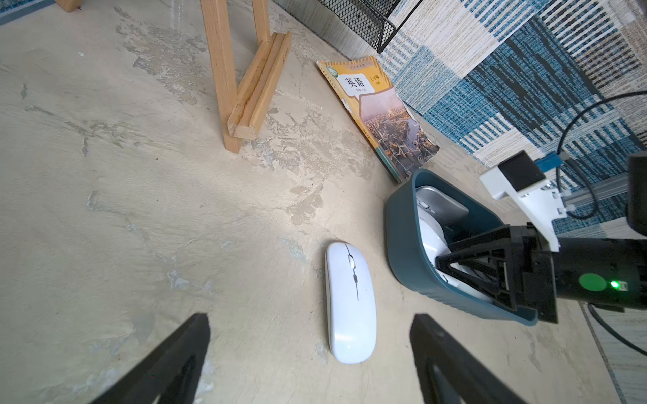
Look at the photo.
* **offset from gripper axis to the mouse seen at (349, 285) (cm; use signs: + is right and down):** 3.6, 9.1
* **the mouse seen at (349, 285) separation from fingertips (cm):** 14.2
